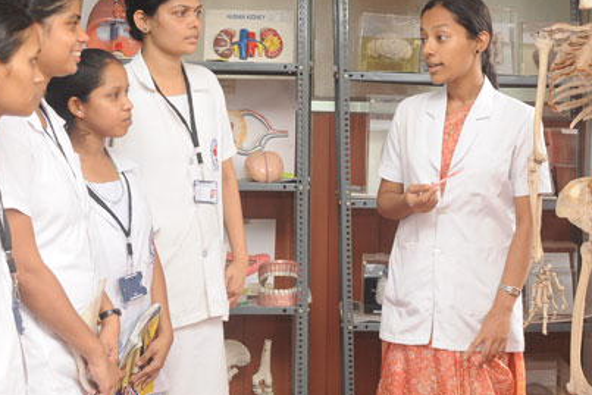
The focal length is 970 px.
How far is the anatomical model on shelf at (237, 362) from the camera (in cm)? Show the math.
Edges: (228, 339), (232, 380)
True size ≈ 17.2 cm
Apparent size = sqrt((232 - 228)^2 + (380 - 339)^2) = 41 px
Depth = focal length * true size / apparent size = 970 * 17.2 / 41 = 406.9 cm
